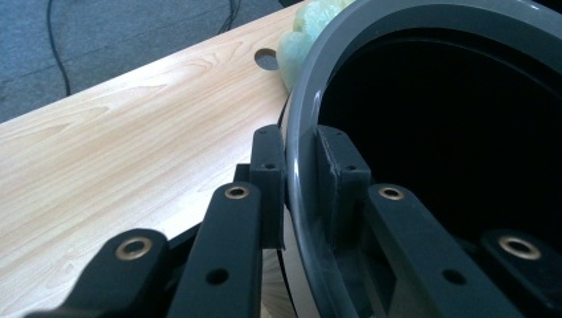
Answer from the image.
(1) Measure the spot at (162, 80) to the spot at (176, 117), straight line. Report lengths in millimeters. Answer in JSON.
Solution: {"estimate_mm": 69}
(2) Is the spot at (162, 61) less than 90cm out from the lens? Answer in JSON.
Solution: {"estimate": true}
